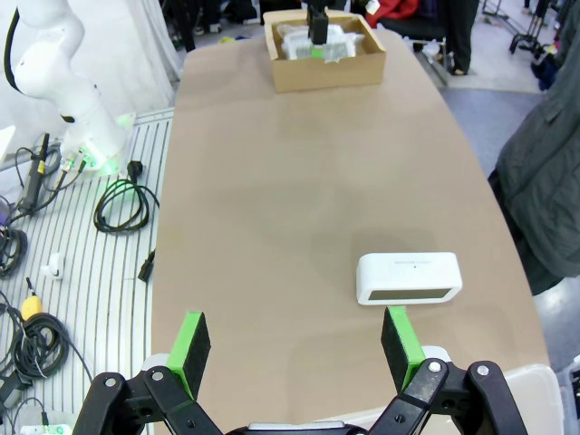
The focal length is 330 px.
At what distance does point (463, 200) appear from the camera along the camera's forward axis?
1.700ft

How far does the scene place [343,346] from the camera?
0.42 meters

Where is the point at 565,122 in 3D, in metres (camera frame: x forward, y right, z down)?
(0.421, 0.490, -0.181)

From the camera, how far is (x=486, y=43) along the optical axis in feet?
8.09

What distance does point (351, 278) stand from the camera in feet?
1.53

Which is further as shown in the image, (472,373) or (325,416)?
(325,416)

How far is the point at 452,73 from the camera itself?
2.19 m

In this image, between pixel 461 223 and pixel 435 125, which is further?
pixel 435 125

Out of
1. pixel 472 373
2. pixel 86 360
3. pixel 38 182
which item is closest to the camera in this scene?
pixel 472 373

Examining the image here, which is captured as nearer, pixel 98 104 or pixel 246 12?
pixel 98 104

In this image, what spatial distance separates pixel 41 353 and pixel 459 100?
257.6 centimetres

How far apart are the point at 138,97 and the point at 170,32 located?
3.248ft

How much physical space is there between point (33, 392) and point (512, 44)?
12.571 feet

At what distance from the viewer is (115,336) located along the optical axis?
0.57 metres

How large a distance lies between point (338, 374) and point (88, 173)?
78.5 cm

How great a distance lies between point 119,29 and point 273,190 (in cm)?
156.1

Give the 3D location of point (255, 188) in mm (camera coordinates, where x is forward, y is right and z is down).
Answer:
(555, -60, -61)

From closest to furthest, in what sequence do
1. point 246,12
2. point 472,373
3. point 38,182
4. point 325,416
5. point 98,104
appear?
point 472,373, point 325,416, point 98,104, point 38,182, point 246,12

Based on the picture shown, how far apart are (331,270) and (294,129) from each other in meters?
0.29

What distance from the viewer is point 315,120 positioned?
24.68 inches

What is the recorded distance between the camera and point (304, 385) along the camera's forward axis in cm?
39.6

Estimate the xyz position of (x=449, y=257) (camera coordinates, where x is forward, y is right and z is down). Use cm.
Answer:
(39.4, 20.7, 4.4)

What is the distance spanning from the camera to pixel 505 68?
2.25 meters
